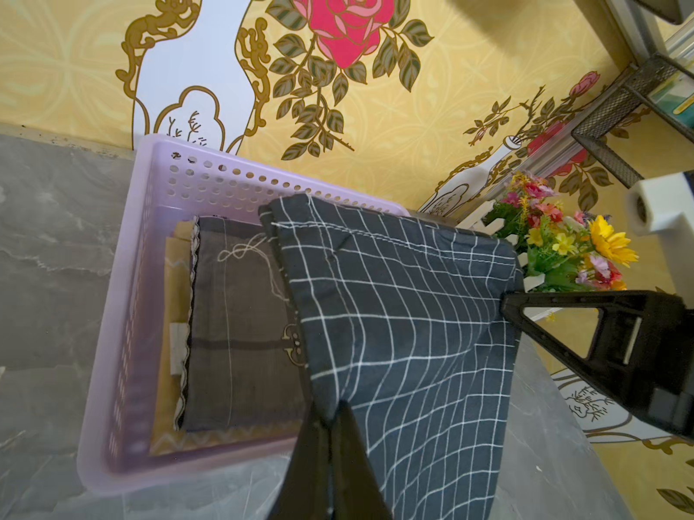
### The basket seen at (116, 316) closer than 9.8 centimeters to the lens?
nope

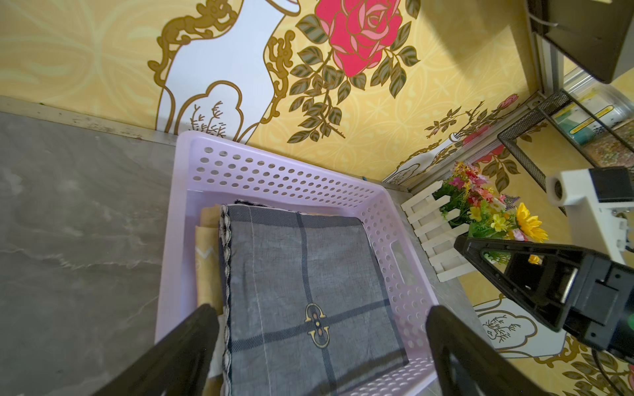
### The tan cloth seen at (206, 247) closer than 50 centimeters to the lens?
yep

